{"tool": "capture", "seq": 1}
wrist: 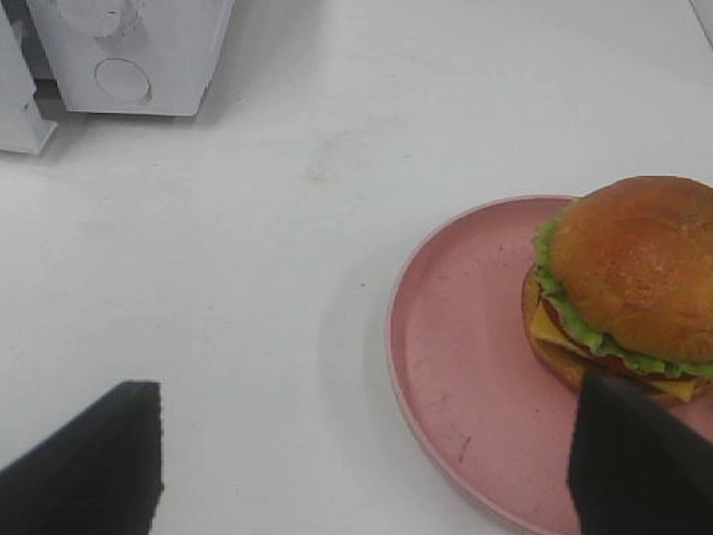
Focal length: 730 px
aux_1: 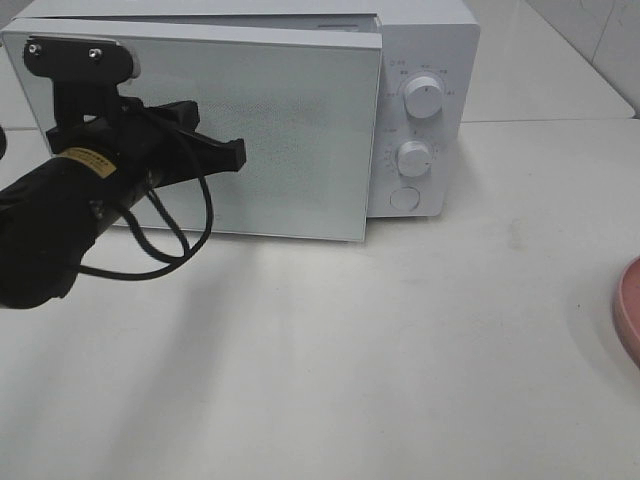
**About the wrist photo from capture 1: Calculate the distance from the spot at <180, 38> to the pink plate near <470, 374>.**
27.9 centimetres

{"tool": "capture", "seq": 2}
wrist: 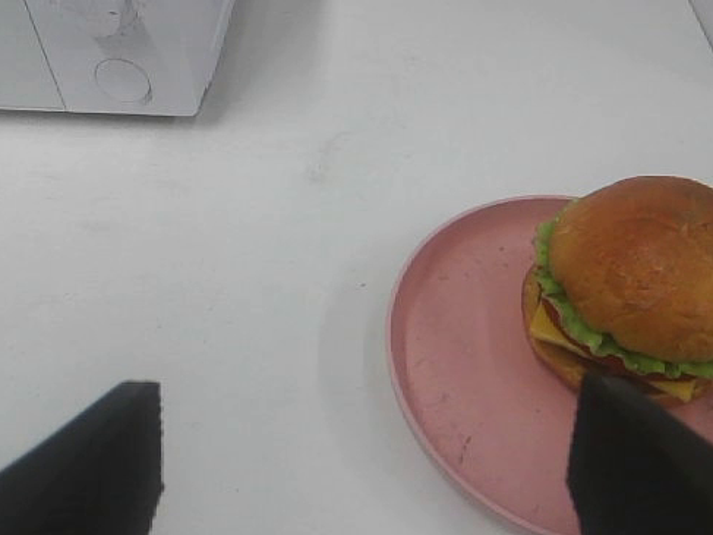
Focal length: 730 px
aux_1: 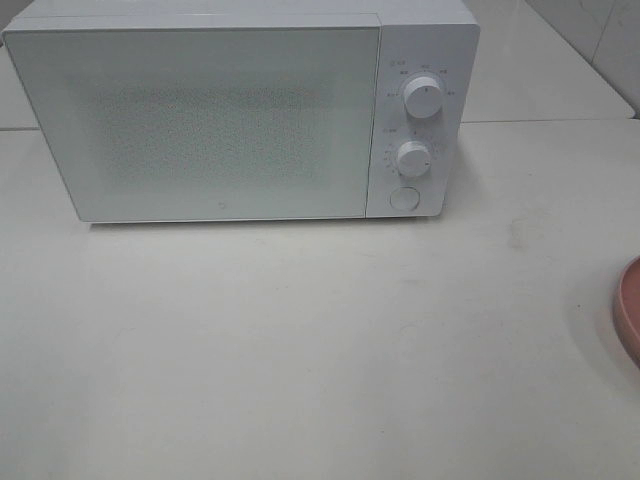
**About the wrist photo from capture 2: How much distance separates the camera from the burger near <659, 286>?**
31.7 centimetres

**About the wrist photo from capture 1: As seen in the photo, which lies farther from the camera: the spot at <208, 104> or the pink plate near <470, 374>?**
the spot at <208, 104>

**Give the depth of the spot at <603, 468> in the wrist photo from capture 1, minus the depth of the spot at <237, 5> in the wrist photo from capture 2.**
-53.4 centimetres

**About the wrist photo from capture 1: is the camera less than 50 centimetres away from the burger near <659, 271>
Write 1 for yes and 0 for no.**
1

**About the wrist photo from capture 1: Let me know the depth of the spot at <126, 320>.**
42.6 centimetres

